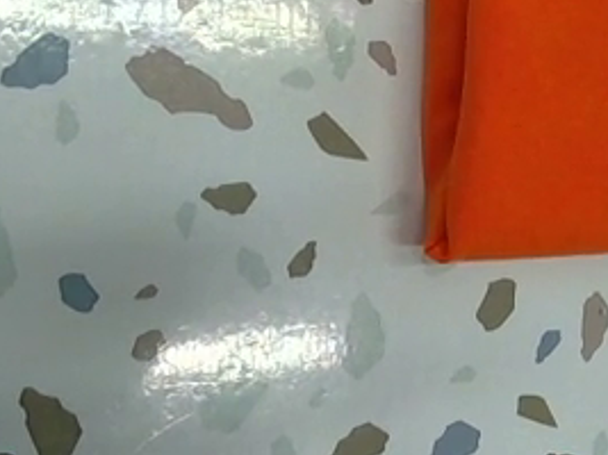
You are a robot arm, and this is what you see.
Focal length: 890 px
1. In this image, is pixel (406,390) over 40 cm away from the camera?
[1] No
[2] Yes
1
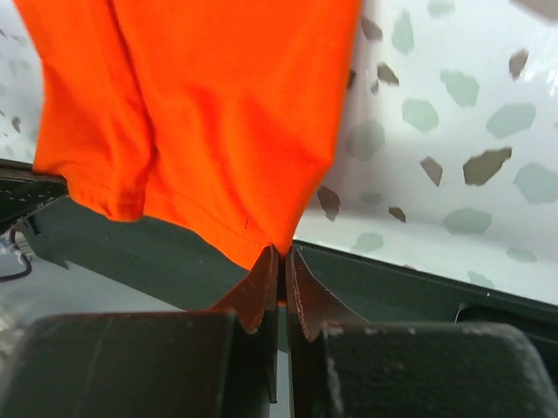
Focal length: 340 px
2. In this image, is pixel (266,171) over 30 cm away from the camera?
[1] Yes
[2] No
2
